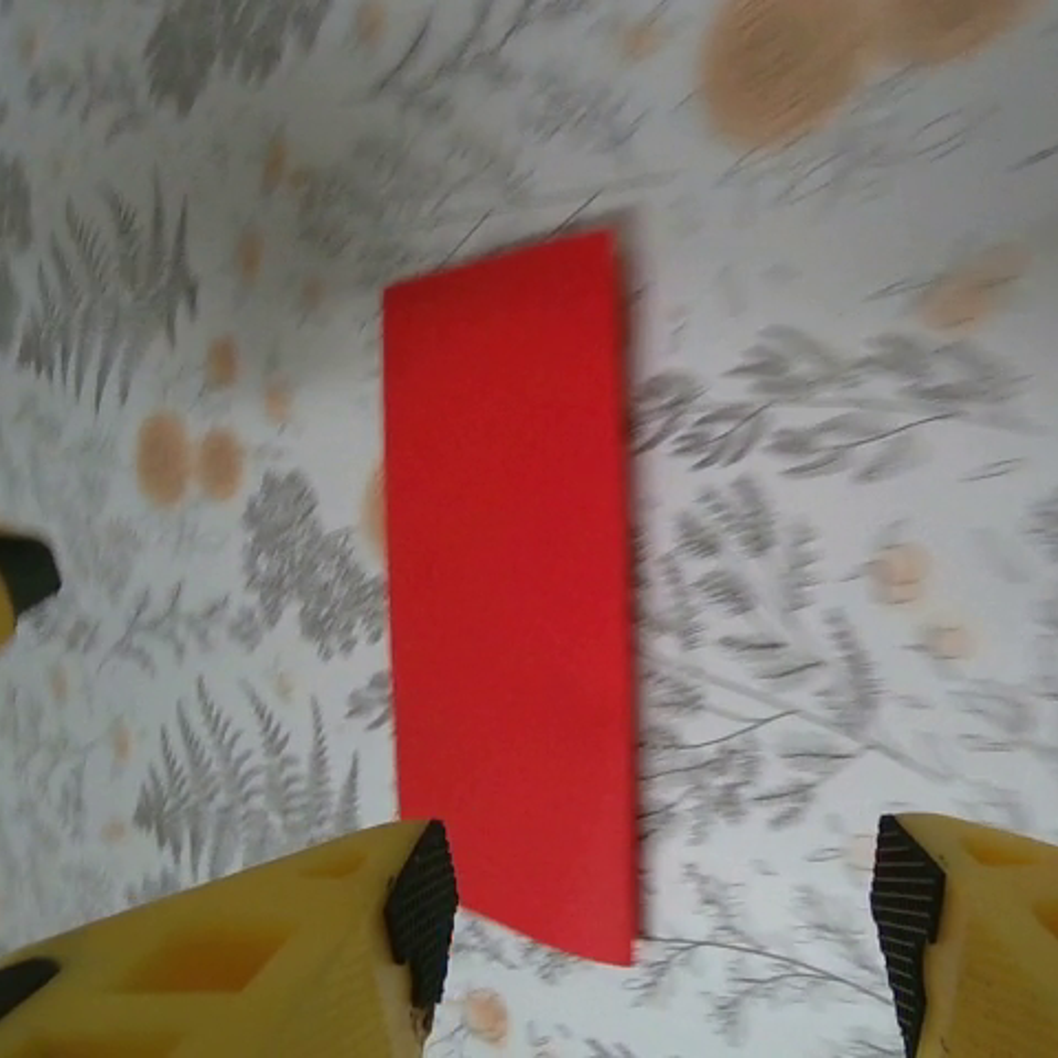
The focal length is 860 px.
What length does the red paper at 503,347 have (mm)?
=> About 199 millimetres
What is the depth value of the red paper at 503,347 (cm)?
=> About 25.0 centimetres
